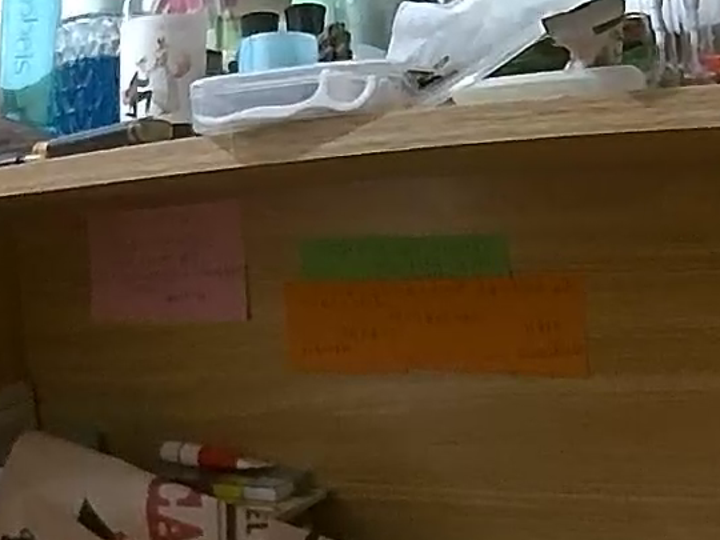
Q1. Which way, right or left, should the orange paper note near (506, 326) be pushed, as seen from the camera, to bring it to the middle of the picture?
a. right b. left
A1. b

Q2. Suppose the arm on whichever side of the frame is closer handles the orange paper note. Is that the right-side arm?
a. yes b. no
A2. a

